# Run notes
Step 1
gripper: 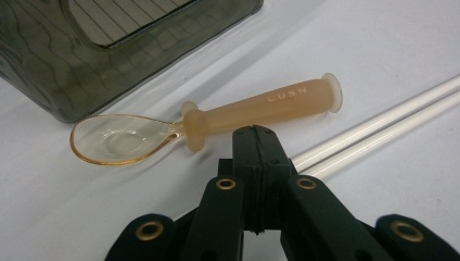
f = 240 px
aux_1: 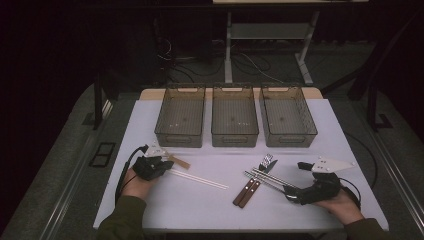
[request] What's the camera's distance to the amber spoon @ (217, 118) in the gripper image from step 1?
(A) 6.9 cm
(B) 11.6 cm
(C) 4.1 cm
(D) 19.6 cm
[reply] B
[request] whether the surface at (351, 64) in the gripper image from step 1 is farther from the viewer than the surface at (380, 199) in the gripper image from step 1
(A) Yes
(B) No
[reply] A
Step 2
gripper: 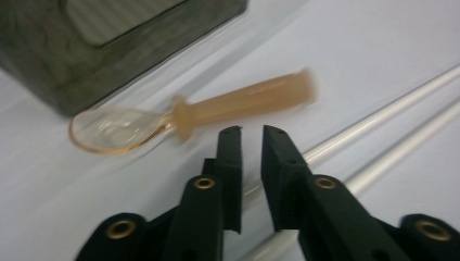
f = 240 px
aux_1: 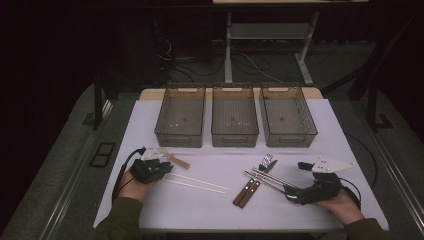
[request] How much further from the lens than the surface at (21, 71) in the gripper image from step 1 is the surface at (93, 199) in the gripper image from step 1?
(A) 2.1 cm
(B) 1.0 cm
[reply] A
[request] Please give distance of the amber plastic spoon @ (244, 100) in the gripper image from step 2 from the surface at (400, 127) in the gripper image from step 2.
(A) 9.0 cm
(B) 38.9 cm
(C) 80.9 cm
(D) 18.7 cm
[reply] A
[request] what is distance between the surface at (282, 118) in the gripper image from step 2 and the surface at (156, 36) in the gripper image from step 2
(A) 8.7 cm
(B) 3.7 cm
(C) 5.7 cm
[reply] A
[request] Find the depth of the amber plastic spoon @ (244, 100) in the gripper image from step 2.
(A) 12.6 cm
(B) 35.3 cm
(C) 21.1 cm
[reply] A
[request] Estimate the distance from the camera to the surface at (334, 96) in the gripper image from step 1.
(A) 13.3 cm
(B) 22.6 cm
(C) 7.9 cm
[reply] A
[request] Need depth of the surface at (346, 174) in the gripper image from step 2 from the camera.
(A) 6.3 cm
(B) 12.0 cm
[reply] B
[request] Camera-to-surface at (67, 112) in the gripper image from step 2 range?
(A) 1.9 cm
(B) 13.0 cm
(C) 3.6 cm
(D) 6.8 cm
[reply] B
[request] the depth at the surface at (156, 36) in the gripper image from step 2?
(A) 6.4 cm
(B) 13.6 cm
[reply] B
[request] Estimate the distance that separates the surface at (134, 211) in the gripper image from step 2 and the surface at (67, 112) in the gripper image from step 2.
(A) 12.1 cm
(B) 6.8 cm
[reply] B
